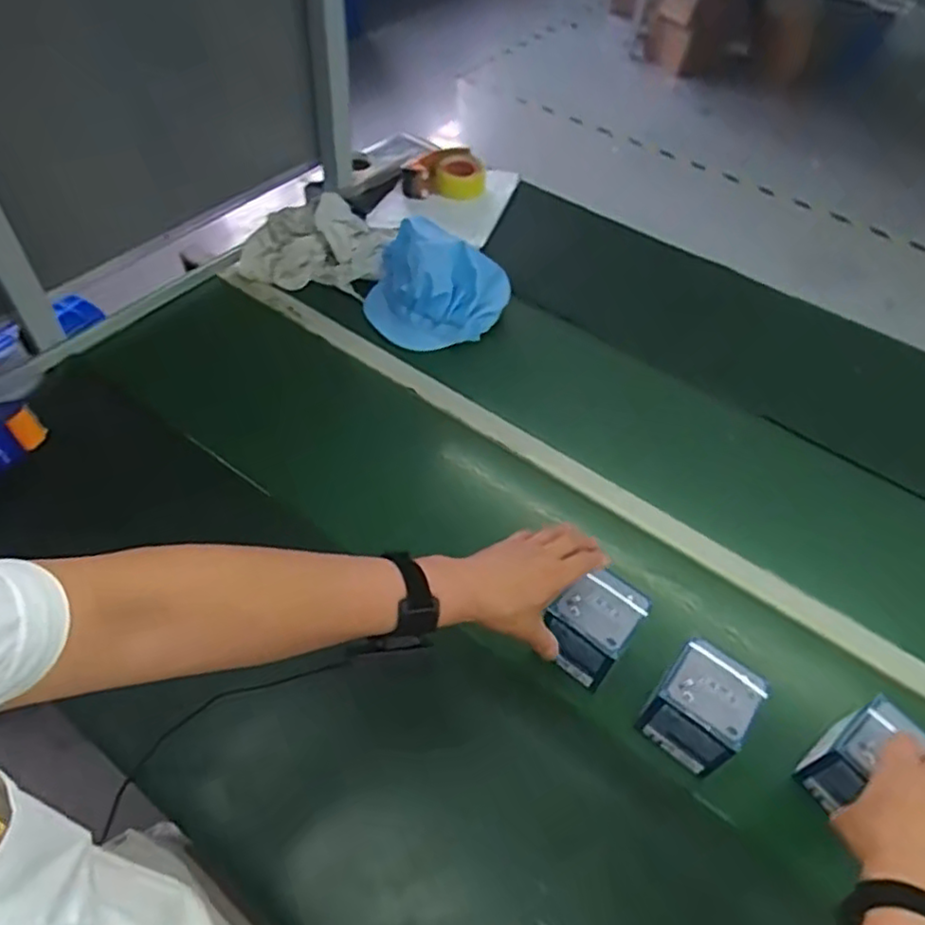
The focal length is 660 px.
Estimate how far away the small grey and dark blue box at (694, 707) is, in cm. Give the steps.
Edges: (737, 661), (672, 757)
Real size ≈ 11.2 cm
Size in the image = √((737 - 672)² + (757 - 661)²) = 116 px
Depth = focal length · real size / size in the image = 660 · 11.2 / 116 = 63.7 cm
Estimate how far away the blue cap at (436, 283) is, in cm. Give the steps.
Edges: (382, 254), (496, 323)
Real size ≈ 20.9 cm
Size in the image = √((496 - 382)² + (323 - 254)²) = 133 px
Depth = focal length · real size / size in the image = 660 · 20.9 / 133 = 103.7 cm
